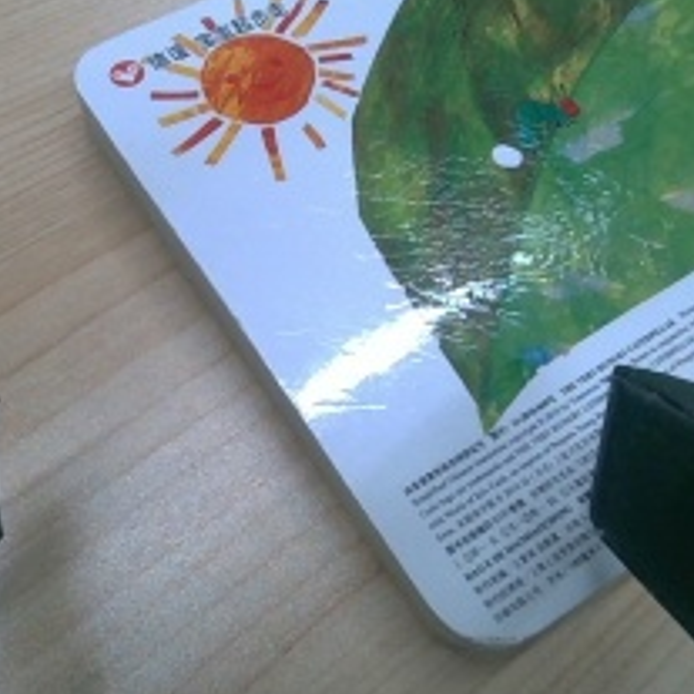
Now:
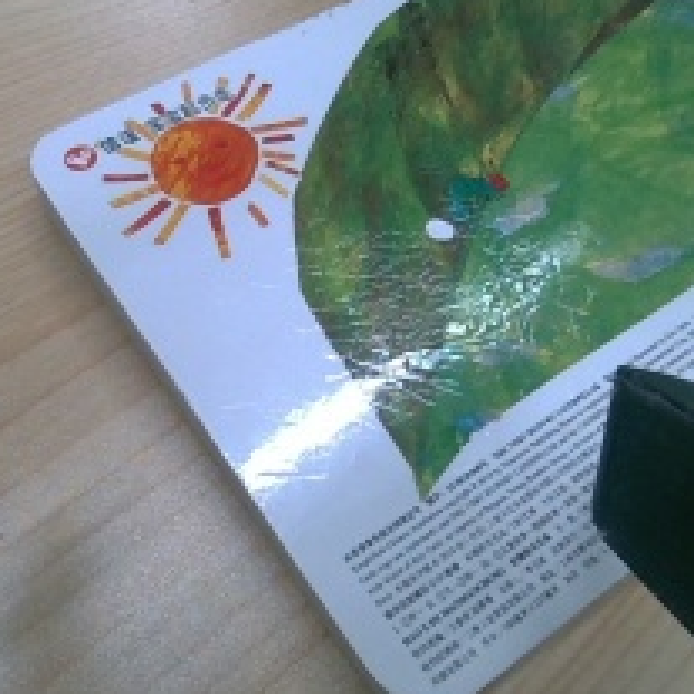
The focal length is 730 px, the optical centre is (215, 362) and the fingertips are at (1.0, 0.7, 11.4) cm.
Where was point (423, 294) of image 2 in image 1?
[488, 223]
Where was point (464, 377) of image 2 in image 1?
[531, 309]
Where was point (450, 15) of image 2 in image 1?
out of view
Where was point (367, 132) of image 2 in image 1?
[430, 52]
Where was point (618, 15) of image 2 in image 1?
out of view
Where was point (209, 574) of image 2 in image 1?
[260, 505]
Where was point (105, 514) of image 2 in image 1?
[152, 443]
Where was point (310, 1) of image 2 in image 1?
out of view
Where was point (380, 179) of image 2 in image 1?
[444, 102]
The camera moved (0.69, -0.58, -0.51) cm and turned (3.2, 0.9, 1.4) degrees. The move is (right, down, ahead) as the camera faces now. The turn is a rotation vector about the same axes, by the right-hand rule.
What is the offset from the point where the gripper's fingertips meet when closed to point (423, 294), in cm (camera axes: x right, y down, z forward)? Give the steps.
Same point in image 1: (488, 223)
Lens distortion: small
With the camera's turn undone = (488, 223) rotated by (-3.2, -0.9, -1.4) degrees = (470, 259)
Disparity in x = 470 − 423 = 47 px
Pixels from centre = 470 − 215 = 255 px
Depth = (focal length × move right − pixels from centre × move ahead) ÷ disparity = (730 × 0.69 − 255 × (-0.51)) ÷ 47 = (503.7 − (-130.05)) ÷ 47 = 633.75 ÷ 47 = 13.5 cm
Right of the camera = (x − centre x) × depth ÷ focal length = (423 − 215) × 13.5 ÷ 730 = 3.8 cm
Down from the camera = (y − centre y) × depth ÷ focal length = (294 − 362) × 13.5 ÷ 730 = -1.3 cm
From the fingertips = (right, down, depth) − fingertips = (3.8, -1.3, 13.5) − (1.0, 0.7, 11.4) = (2.8, -2.0, 2.1) cm
Between the fingers? no
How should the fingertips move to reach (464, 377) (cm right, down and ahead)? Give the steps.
Same point in image 1: (531, 309)
Lens distortion: small
With the camera's turn undone = (531, 309) rotated by (-3.2, -0.9, -1.4) degrees = (516, 343)
Disparity in x = 516 − 464 = 52 px
Pixels from centre = 516 − 215 = 301 px
Depth = (focal length × move right − pixels from centre × move ahead) ÷ disparity = (730 × 0.69 − 301 × (-0.51)) ÷ 52 = (503.7 − (-153.51)) ÷ 52 = 657.21 ÷ 52 = 12.6 cm
Right of the camera = (x − centre x) × depth ÷ focal length = (464 − 215) × 12.6 ÷ 730 = 4.3 cm
Down from the camera = (y − centre y) × depth ÷ focal length = (377 − 362) × 12.6 ÷ 730 = 0.3 cm
From the fingertips = (right, down, depth) − fingertips = (4.3, 0.3, 12.6) − (1.0, 0.7, 11.4) = (3.3, -0.4, 1.2) cm
Between the fingers? maybe
